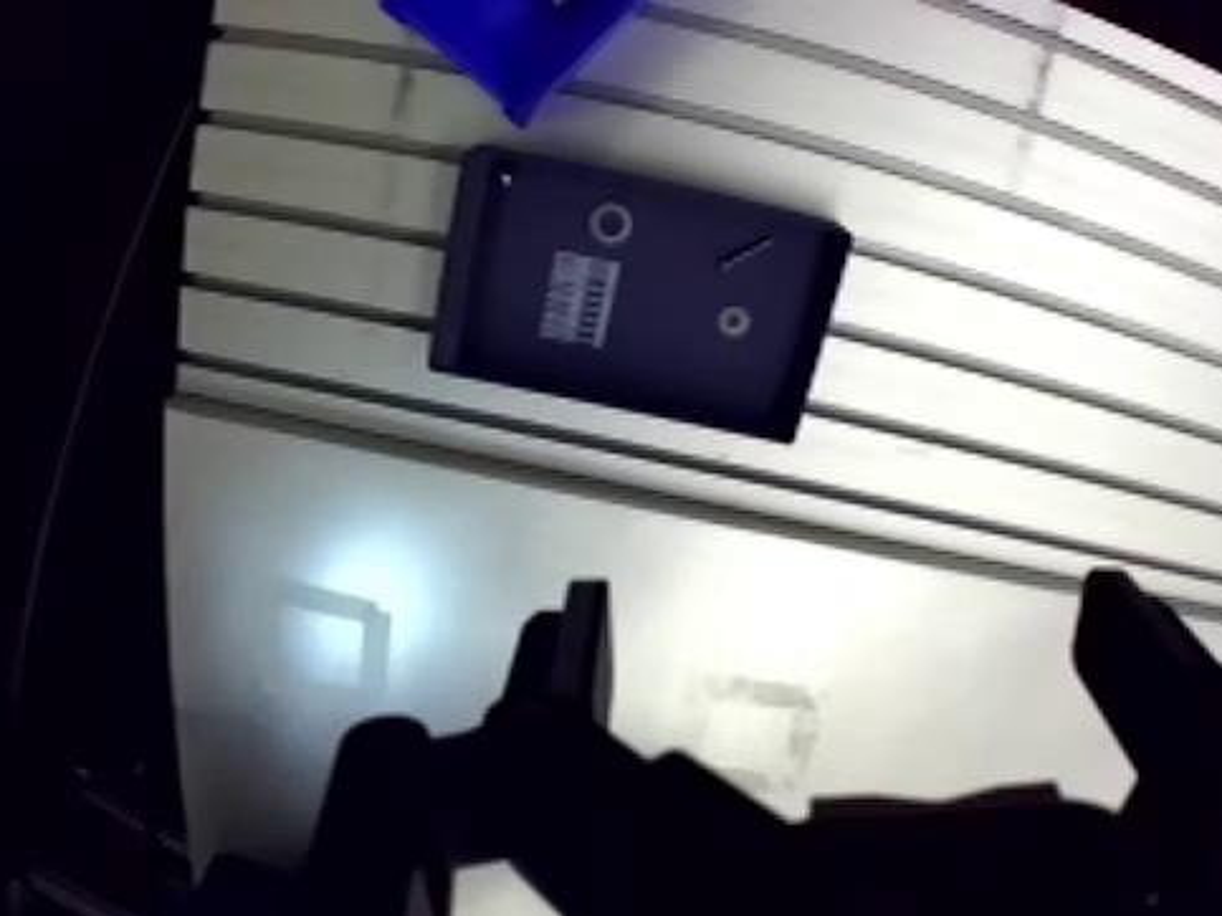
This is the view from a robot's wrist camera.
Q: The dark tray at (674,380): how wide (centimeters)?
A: It's about 13.2 centimeters across.
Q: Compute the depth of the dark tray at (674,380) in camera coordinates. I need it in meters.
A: It's 0.553 meters away.
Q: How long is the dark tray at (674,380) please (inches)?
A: About 8.3 inches, I think.
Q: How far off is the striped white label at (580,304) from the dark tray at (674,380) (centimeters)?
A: ~6.9 centimeters
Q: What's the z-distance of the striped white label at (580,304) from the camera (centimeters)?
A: Its depth is about 53.3 centimeters.
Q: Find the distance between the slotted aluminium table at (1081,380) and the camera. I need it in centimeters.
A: Roughly 56.3 centimeters.
